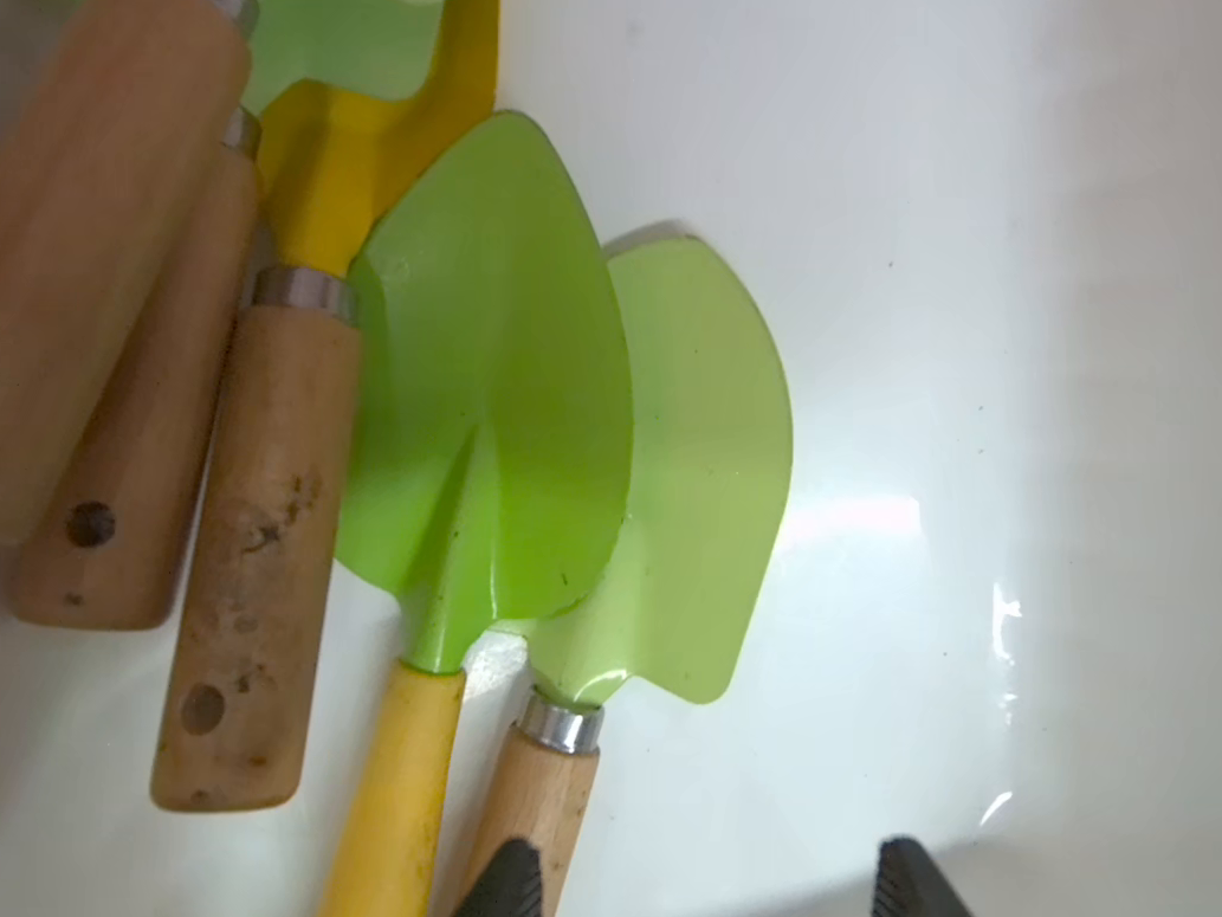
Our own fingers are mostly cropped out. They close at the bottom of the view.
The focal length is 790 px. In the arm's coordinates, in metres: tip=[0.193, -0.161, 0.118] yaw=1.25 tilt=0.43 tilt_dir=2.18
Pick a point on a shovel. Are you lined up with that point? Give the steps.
Shovel: at (658, 622)
Going straight down, the gripper lands at: (601, 623)
Error right in the picture ~ 0.013 m
Error up in the picture ~ 0.000 m
Picture right, in the arm's axes = (cos(yaw), sin(yaw)) = (cos(1.25), sin(1.25)) = (0.315, 0.949)
Picture up, in the arm's axes = (-sin(yaw), cos(yaw)) = (-0.949, 0.315)
Move = error right * picture right + error up * picture up = 0.013 * (0.315, 0.949) + 0.000 * (-0.949, 0.315) = (0.004, 0.012) m
New position = tip + move = (0.193, -0.161) + (0.004, 0.012) = (0.197, -0.149) m
Length of the move = sqrt(0.004**2 + 0.012**2) = 0.013 m
Lined up (within 0.02 m)? 0.013 < 0.02, so yes
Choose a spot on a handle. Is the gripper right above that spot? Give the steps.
Handle: at (240, 692)
Going straight down, the gripper lands at: (601, 623)
Error right in the picture ~ -0.063 m
Error up in the picture ~ 0.009 m (measured in the arm's xy plane; from this camera angle, the point appears below the landing spot)
Picture right, in the arm's axes = (cos(yaw), sin(yaw)) = (cos(1.25), sin(1.25)) = (0.315, 0.949)
Picture up, in the arm's axes = (-sin(yaw), cos(yaw)) = (-0.949, 0.315)
Move = error right * picture right + error up * picture up = -0.063 * (0.315, 0.949) + 0.009 * (-0.949, 0.315) = (-0.028, -0.057) m
New position = tip + move = (0.193, -0.161) + (-0.028, -0.057) = (0.165, -0.218) m
Length of the move = sqrt((-0.028)**2 + (-0.057)**2) = 0.064 m
Lined up (within 0.02 m)? 0.064 >= 0.02, so no
